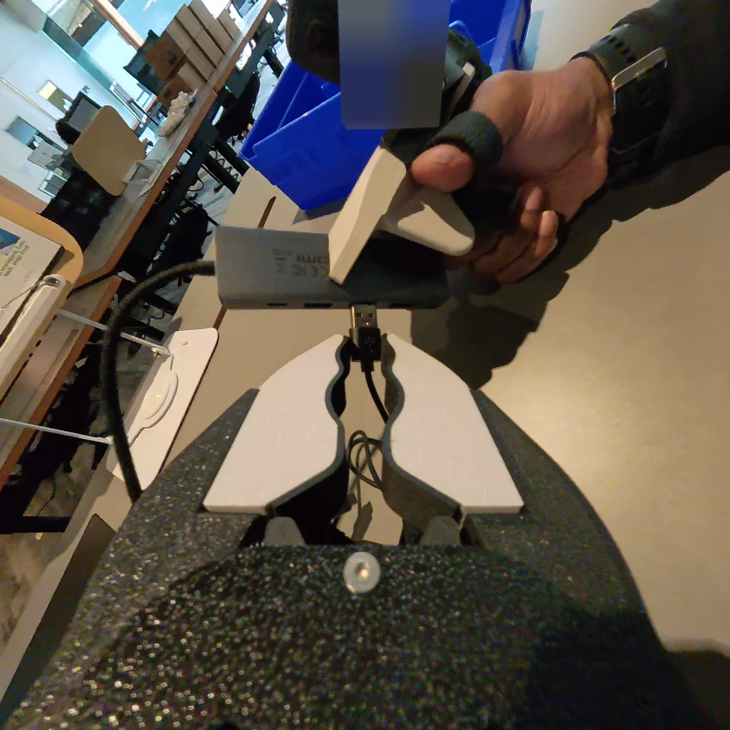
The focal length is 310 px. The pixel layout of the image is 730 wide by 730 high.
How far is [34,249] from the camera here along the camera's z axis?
0.373 m

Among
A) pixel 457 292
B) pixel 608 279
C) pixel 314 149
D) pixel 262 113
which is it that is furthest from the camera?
pixel 262 113

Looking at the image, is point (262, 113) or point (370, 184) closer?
point (370, 184)

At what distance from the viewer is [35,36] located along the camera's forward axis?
4.977m

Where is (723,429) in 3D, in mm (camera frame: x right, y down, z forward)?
(162, 29, 139)

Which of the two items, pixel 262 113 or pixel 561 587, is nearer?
pixel 561 587

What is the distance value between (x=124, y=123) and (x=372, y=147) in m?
1.916

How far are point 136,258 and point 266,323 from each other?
157.2 cm

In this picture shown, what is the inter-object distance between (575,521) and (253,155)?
18.50 inches

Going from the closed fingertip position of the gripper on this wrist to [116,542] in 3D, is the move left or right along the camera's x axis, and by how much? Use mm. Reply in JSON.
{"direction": "left", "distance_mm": 46}

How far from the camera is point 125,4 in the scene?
16.027ft

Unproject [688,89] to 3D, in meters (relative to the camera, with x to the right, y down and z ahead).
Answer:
(0.155, -0.131, 0.146)

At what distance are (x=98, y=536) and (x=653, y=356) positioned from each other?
585mm

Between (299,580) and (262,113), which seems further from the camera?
(262,113)

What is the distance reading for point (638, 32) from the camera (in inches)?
5.74

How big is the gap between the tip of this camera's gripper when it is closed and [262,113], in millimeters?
417

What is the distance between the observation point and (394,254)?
0.489ft

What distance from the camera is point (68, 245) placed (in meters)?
0.397

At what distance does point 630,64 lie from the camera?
5.79 inches

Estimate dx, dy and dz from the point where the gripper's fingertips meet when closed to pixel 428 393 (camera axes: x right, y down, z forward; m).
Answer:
(0.020, 0.018, -0.049)

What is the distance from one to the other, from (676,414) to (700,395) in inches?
0.52

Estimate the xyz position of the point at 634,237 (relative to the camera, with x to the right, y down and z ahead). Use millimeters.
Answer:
(168, -79, 191)

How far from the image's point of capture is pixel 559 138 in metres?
0.154

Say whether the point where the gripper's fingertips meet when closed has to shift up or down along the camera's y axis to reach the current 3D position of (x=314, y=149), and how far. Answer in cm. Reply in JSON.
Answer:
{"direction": "up", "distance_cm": 22.6}

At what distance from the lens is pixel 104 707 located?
0.122ft

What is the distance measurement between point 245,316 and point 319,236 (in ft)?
1.019

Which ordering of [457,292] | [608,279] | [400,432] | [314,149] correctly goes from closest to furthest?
[400,432], [608,279], [457,292], [314,149]
